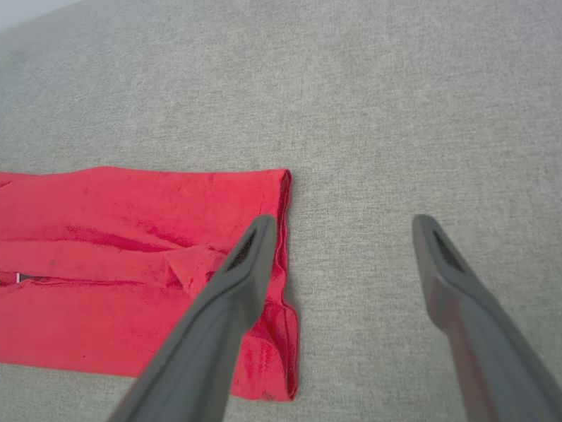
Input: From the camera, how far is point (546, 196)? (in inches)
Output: 6.6 inches
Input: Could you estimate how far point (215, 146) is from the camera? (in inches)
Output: 10.2 inches
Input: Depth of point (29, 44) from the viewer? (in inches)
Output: 18.1 inches
